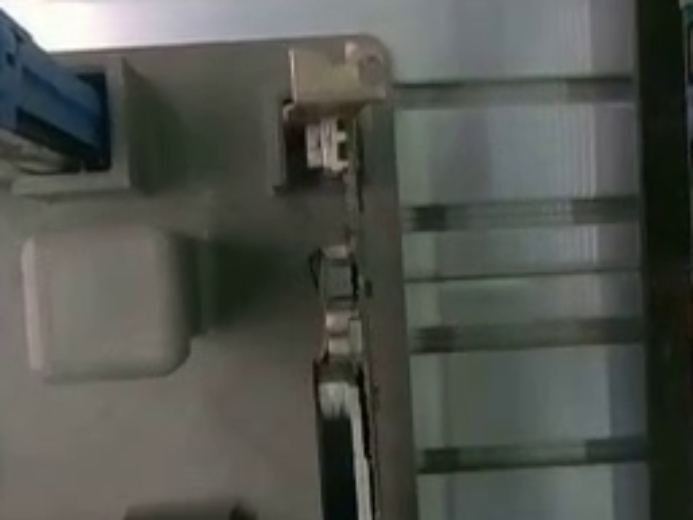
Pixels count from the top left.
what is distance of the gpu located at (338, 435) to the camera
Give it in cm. 26.4 centimeters
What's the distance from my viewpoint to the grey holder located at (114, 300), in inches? 7.7 inches
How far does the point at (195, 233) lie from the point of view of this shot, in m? 0.339 meters
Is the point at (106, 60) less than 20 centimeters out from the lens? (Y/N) N
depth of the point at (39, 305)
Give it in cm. 19.8 centimeters
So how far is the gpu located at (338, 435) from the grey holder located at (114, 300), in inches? 3.4 inches
